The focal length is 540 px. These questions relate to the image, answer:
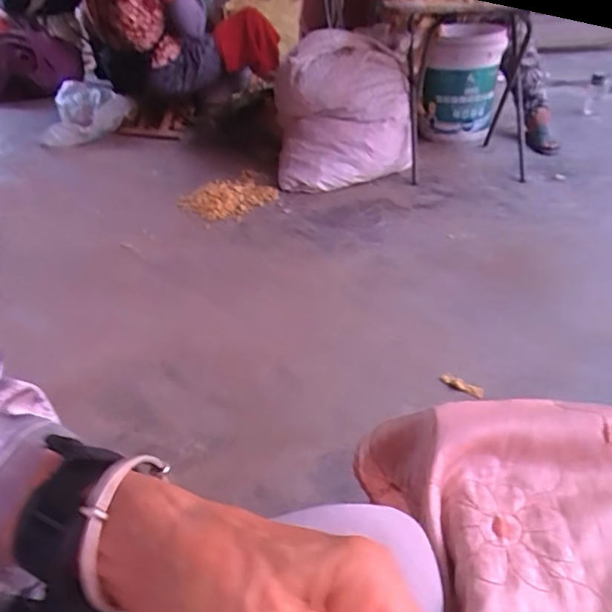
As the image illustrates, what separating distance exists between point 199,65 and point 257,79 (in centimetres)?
26.0

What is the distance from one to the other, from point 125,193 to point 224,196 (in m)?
0.40

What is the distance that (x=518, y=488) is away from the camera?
325mm

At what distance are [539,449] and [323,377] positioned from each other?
2.092 ft

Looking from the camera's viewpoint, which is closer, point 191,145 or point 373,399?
point 373,399

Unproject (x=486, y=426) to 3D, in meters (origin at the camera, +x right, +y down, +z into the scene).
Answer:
(0.113, 0.076, 0.338)

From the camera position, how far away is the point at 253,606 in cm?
14.6

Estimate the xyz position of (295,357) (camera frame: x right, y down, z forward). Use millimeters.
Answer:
(-20, 98, 1017)

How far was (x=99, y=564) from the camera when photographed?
0.19 metres

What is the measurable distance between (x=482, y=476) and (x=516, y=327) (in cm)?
89.7

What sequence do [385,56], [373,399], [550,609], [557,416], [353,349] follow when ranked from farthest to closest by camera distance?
[385,56], [353,349], [373,399], [557,416], [550,609]

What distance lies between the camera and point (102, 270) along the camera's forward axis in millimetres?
1275

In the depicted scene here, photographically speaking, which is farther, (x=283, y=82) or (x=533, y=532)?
(x=283, y=82)

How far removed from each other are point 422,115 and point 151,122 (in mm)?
1017

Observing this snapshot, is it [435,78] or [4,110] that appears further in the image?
[4,110]

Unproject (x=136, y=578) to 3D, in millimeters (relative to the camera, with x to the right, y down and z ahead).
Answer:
(-57, 91, 180)

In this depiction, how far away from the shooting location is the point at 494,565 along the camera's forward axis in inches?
11.23

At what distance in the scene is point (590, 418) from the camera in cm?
33.6

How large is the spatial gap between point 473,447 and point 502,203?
144.8cm

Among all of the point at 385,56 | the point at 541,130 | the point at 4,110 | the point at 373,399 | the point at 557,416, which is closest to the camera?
the point at 557,416

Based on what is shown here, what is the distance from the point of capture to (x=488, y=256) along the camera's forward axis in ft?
4.33

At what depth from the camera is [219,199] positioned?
1.53 metres

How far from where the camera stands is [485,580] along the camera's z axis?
10.99 inches
